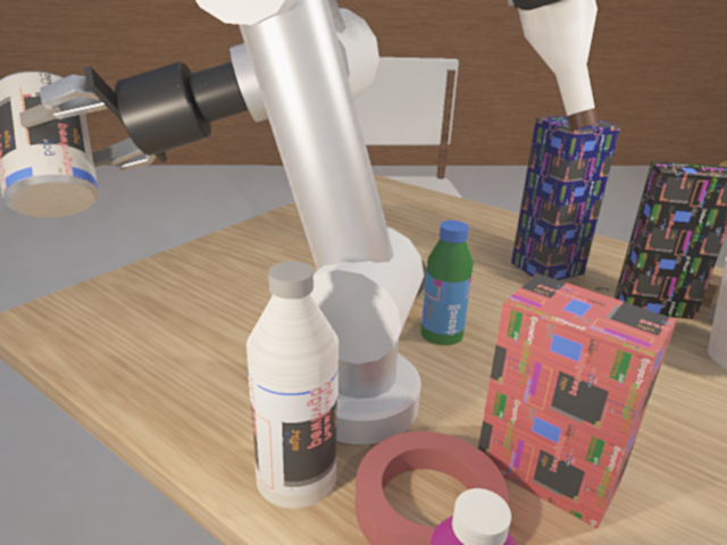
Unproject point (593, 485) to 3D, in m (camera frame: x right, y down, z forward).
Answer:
(0.169, 0.157, 0.421)

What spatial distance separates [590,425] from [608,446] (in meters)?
0.019

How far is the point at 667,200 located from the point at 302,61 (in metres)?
0.467

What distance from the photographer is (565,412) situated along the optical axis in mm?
415

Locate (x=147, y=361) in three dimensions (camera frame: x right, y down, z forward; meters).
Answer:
(-0.225, 0.093, 0.597)

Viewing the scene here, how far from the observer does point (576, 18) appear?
59.0 centimetres

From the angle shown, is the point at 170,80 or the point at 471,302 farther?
the point at 471,302

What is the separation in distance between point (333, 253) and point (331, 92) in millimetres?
119

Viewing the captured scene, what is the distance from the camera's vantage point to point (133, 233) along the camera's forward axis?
2599 millimetres

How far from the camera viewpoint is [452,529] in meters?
0.319

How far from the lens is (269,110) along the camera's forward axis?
1.369 ft

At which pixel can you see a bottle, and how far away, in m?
(448, 285), 0.606 m

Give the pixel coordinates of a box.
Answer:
(562, 196)

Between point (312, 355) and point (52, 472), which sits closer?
point (312, 355)

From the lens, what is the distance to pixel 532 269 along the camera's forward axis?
0.793 metres

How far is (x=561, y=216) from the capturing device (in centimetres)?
73.6

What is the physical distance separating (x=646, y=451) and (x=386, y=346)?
25.9 cm

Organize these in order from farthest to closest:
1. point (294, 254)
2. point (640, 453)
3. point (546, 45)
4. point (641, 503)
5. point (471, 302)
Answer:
point (294, 254) > point (471, 302) > point (546, 45) > point (640, 453) > point (641, 503)

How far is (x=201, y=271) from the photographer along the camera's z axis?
30.56 inches
